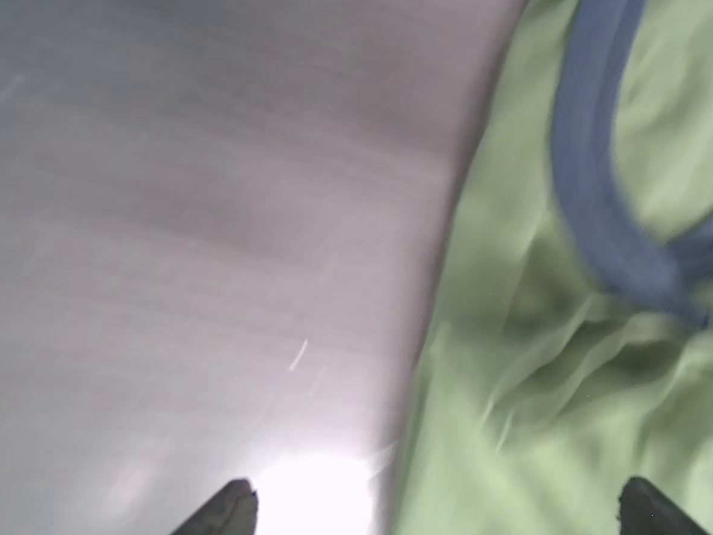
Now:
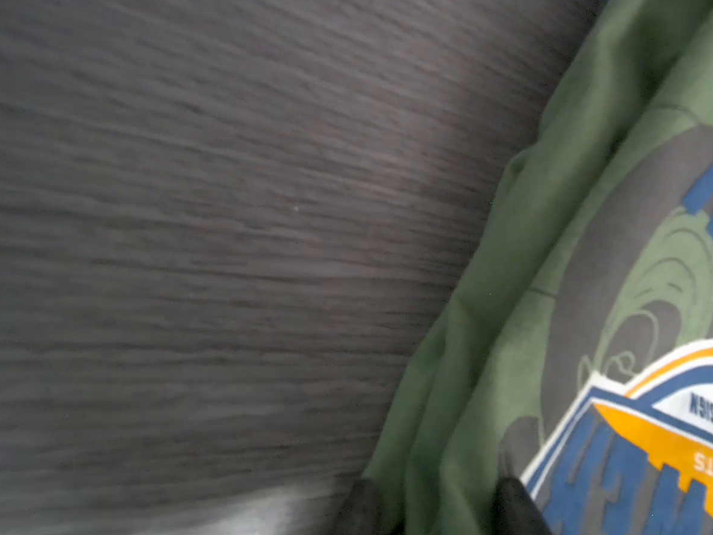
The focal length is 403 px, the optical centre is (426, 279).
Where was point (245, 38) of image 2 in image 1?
out of view
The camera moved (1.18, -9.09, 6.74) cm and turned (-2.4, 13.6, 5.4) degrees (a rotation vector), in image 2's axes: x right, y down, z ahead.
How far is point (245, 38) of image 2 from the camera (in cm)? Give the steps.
Same point in image 1: out of view, so can't triangulate
Depth by eye: about 8.0 cm
